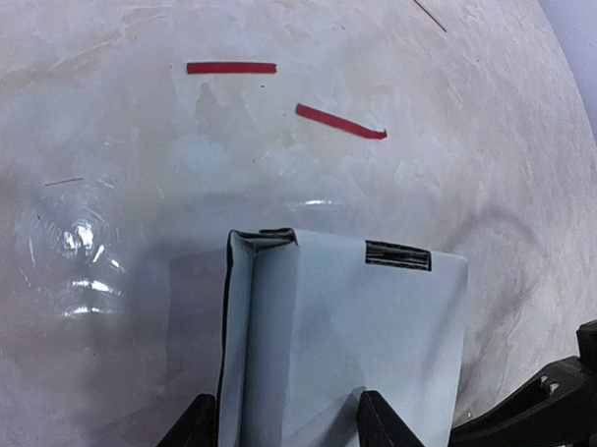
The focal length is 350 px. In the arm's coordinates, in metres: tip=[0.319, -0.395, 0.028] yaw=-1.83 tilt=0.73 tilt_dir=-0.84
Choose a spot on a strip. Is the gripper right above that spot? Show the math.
Strip: pixel (312, 113)
Where the gripper would land: (287, 408)
Offset right in the image ≈ 0.021 m
Offset up in the image ≈ 0.103 m
Image right, in the arm's axes = (cos(yaw), sin(yaw)) = (cos(-1.83), sin(-1.83)) = (-0.256, -0.967)
Image up, in the arm's axes = (-sin(yaw), cos(yaw)) = (0.967, -0.256)
Move = offset right × image right + offset up × image up = 0.021 × (-0.256, -0.967) + 0.103 × (0.967, -0.256) = (0.094, -0.047) m
New position = tip + move = (0.319, -0.395) + (0.094, -0.047) = (0.413, -0.442) m
Length of the move = √(0.094² + (-0.047)²) = 0.105 m
Lined up (within 0.02 m)? 0.105 ≥ 0.02, so no
